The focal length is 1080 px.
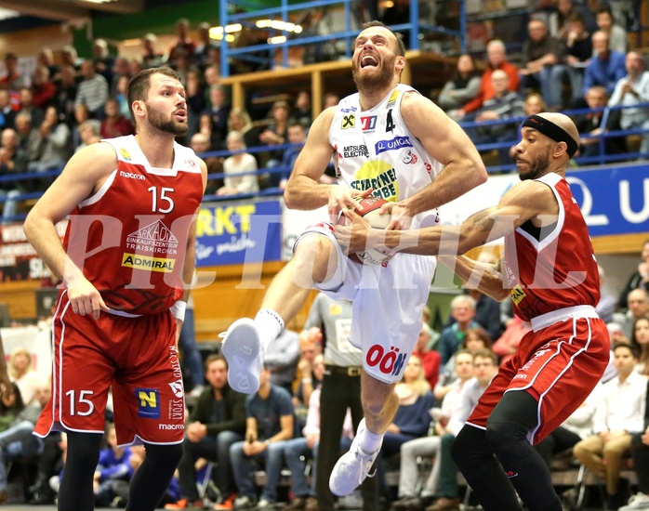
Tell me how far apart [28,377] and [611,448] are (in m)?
7.36

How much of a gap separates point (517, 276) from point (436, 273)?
6.82ft

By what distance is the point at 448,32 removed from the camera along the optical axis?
17.8m

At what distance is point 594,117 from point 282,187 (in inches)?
178

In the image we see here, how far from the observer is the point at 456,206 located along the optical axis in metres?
13.4

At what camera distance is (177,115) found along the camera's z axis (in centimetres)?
665

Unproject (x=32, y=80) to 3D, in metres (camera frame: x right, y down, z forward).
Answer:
(-6.29, -3.77, 23.20)

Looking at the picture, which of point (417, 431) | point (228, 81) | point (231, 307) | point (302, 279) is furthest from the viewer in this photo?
point (228, 81)

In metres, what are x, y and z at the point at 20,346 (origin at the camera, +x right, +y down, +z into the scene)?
(-4.19, 1.25, 14.90)

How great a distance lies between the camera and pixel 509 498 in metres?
6.45

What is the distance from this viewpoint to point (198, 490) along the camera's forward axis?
12.1m

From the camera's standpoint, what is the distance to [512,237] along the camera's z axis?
6594 millimetres

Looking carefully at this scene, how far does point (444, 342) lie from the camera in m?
12.3

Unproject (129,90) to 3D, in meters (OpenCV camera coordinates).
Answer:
(-1.23, -1.04, 6.81)

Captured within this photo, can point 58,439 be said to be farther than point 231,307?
No

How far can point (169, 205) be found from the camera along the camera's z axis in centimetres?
662

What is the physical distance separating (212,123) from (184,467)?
7723 millimetres

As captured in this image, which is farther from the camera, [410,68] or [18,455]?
[410,68]

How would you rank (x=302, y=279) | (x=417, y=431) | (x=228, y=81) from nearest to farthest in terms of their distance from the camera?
(x=302, y=279) < (x=417, y=431) < (x=228, y=81)

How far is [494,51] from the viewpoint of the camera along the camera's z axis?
1538 cm

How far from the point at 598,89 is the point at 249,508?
22.4 feet

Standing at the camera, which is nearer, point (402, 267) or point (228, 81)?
point (402, 267)

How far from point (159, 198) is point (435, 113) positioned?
5.81ft
